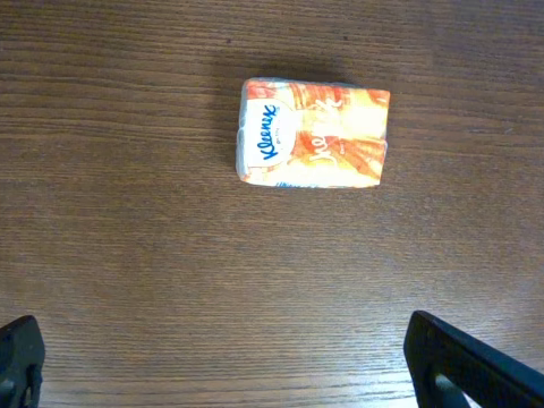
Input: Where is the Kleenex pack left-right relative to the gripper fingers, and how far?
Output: Taken left-right from the claw, the Kleenex pack is located 4.6 cm to the right.
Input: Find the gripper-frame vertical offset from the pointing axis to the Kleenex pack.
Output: Aligning the fingers with the Kleenex pack, as seen in the wrist camera, takes a vertical move of 2.1 cm up.
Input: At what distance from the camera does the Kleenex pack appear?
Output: The distance from the camera to the Kleenex pack is 18.8 cm.
